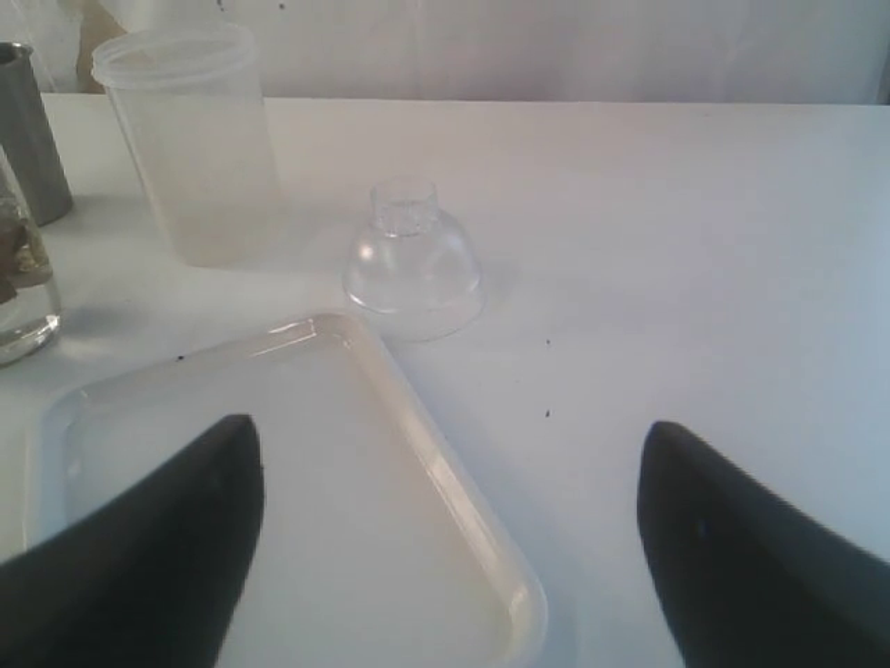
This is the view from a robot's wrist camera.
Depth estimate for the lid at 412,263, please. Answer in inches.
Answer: 16
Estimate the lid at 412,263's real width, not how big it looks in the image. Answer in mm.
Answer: 87
